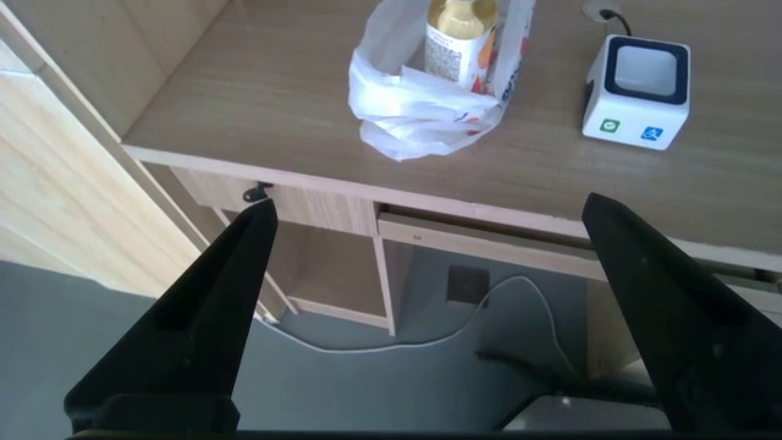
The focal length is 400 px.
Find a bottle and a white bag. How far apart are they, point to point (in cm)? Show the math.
Bottle: pixel (462, 18), depth ≈ 38.2 cm
White bag: pixel (424, 116), depth ≈ 43.2 cm
Offset across the image ≈ 8.7 cm
Depth offset = 43.2 − 38.2 = 5.0 cm
Total distance = √(offset across the image² + depth offset²) = √(8.7² + 5.0²) = 10.0 cm
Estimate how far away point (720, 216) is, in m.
0.427
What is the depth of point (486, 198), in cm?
44.6
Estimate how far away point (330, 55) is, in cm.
58.3
